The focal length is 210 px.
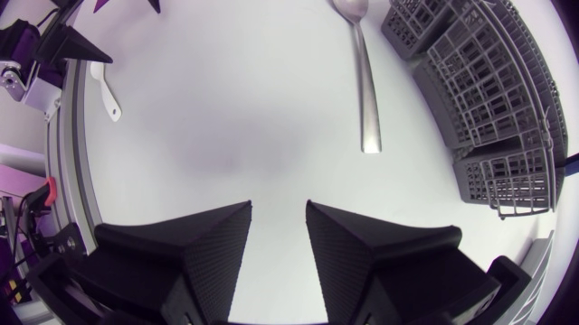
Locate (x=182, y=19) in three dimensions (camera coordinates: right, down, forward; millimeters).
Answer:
(-119, -161, 189)

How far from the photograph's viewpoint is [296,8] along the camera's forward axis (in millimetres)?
183

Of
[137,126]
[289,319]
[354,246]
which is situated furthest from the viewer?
[137,126]

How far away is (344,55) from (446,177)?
0.507 feet

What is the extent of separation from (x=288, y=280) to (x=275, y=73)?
17.6 centimetres

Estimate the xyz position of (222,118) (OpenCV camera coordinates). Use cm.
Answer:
(-5.0, -2.8, 16.7)

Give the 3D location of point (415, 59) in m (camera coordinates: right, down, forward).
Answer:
(0.138, -0.096, 0.162)

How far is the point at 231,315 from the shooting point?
140mm

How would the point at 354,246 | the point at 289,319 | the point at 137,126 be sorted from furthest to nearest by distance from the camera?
the point at 137,126
the point at 289,319
the point at 354,246

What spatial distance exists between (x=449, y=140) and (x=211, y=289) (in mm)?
216

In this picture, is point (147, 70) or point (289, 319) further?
point (147, 70)

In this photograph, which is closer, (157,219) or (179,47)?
(157,219)

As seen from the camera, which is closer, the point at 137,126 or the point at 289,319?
the point at 289,319

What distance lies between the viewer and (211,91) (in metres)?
0.171

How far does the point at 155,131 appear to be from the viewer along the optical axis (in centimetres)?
16.8

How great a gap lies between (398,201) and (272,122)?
12.6 cm

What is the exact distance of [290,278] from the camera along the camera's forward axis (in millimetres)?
145

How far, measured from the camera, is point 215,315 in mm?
72

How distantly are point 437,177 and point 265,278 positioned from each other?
178 millimetres

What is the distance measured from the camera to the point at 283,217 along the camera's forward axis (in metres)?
0.153

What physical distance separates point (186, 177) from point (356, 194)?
0.461 ft

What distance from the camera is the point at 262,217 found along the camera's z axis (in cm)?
15.4

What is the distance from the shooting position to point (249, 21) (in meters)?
0.182
